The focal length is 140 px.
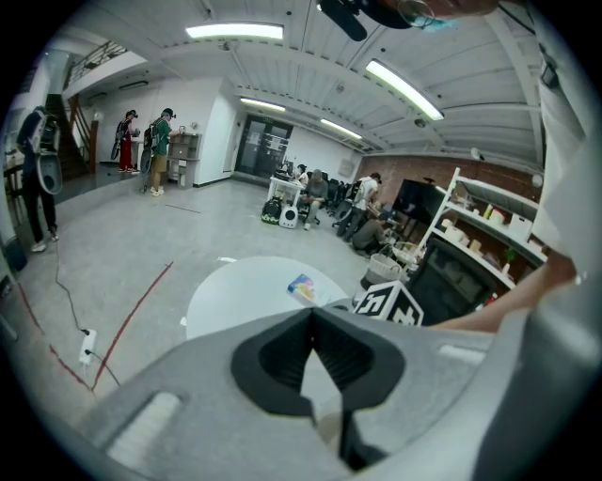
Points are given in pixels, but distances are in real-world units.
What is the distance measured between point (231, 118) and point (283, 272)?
4804 mm

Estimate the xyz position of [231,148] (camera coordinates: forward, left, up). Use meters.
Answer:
(3.835, 2.358, 2.878)

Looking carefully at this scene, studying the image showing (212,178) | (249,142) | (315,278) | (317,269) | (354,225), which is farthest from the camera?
(249,142)

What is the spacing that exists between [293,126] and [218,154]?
262.4 cm

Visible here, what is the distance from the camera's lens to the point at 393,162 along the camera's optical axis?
337.7cm

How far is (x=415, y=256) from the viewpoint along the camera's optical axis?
72.84 inches

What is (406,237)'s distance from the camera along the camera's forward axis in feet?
8.00

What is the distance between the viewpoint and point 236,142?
3.97 meters

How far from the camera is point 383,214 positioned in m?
2.81

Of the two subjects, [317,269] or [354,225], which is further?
[354,225]

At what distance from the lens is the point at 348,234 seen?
2.75m

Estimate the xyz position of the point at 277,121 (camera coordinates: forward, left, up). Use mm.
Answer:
(4037, 968, 4021)

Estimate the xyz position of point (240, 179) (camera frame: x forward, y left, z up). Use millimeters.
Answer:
(4549, 2283, 2055)

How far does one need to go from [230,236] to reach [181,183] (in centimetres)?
226.2

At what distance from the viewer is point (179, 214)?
1.67m

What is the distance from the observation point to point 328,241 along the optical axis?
254.5 cm

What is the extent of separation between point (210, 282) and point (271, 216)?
208.9 centimetres

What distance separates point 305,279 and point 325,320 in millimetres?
428

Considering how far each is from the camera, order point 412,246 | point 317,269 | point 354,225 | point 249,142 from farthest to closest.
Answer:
point 249,142
point 354,225
point 412,246
point 317,269

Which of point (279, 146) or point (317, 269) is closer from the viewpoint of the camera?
point (317, 269)

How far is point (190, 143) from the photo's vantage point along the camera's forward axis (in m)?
2.28

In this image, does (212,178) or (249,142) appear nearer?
(212,178)

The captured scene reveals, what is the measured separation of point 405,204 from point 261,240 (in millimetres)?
2784
